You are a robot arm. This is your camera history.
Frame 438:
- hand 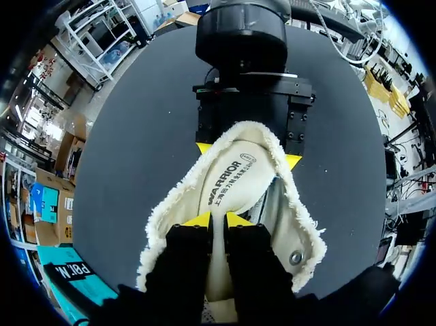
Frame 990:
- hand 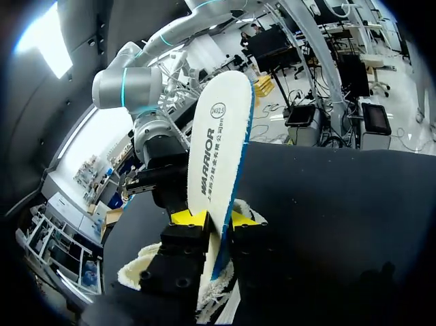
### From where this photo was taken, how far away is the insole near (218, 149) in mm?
Around 101 millimeters.

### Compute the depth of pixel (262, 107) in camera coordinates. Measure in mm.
Around 2122 millimeters.

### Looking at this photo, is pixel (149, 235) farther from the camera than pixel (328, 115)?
No.

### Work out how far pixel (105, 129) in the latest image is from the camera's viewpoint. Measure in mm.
Around 3386 millimeters.

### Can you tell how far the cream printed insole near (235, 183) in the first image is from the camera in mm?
Around 111 millimeters.

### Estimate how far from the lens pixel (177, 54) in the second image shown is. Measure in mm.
Around 1103 millimeters.

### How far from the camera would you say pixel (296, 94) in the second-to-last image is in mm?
Around 108 millimeters.

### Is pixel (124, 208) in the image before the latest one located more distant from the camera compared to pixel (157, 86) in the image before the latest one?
No.

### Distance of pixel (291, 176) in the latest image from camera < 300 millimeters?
Yes.

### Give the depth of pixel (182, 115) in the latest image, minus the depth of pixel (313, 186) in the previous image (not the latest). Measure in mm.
1107 millimeters.

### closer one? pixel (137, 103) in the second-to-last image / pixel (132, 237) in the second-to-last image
Pixel (132, 237) in the second-to-last image.

